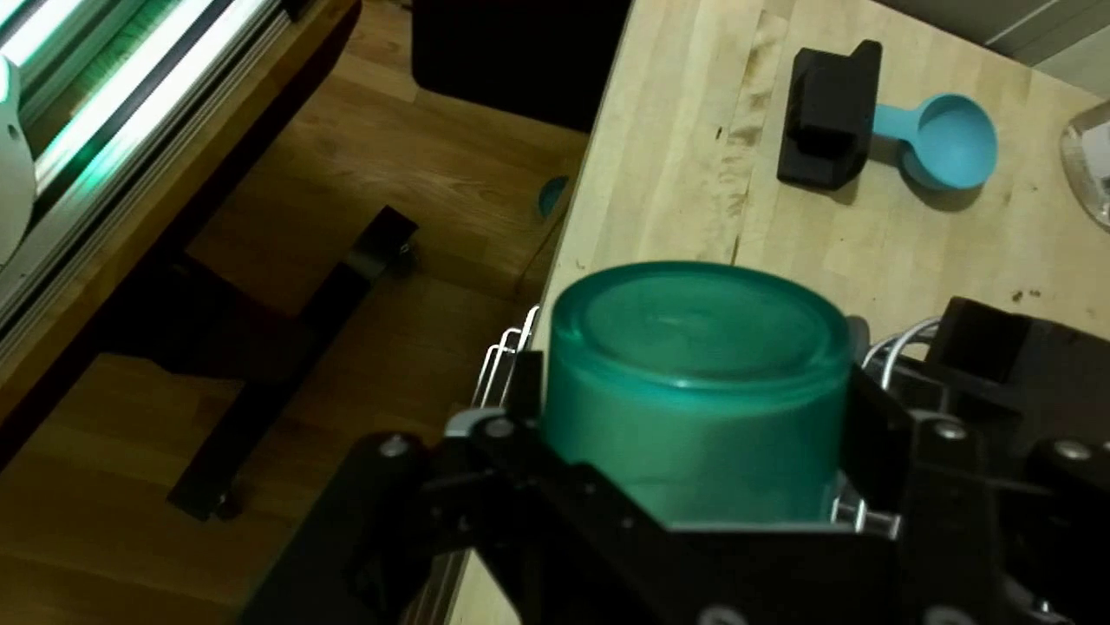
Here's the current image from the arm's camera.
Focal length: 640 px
> Looking at this photo, what's the depth of the light-blue scoop near (954,143), in millimeters? Digits only. Not visible? Then just say "missing".
474
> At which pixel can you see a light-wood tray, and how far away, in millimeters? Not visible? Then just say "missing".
missing
> Find any cup. Give the pixel, then the depth in millimeters. Not visible? Then just say "missing".
(693,451), 132 mm
